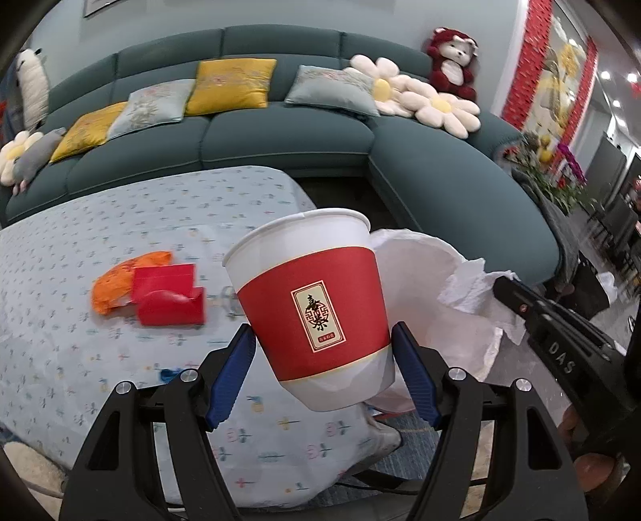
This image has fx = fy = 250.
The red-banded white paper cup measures 6.3 cm across.
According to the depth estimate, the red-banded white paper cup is 10.0 cm from the camera.
